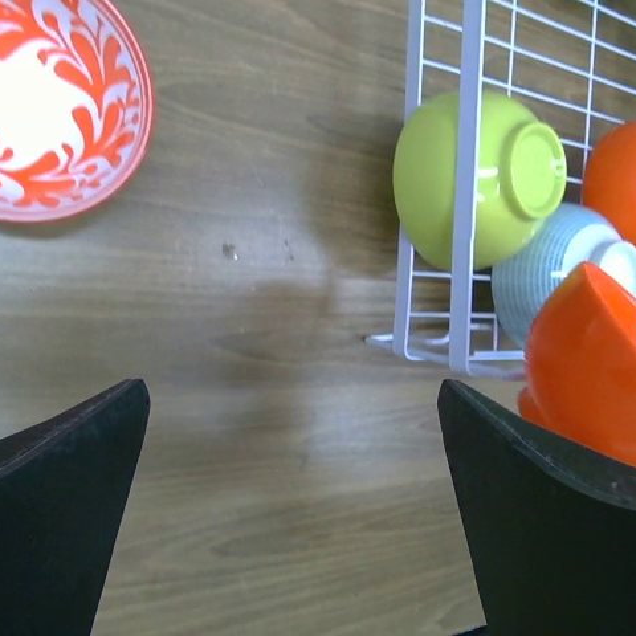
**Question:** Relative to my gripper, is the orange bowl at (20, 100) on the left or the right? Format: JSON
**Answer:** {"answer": "left"}

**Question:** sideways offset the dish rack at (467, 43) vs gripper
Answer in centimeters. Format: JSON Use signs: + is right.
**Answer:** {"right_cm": 8.6}

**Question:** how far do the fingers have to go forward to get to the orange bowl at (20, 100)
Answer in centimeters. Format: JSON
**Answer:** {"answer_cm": 16.6}

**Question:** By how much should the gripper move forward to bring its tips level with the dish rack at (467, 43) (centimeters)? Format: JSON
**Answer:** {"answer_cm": 19.9}

